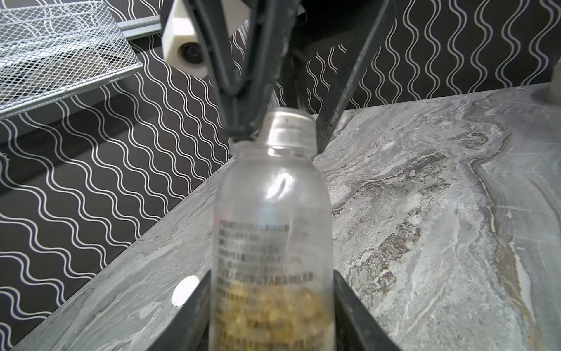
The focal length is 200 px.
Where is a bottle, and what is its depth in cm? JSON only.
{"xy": [271, 282], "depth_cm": 6.3}
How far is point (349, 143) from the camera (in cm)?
45.8
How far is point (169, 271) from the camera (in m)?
0.345
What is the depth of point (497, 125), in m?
0.329
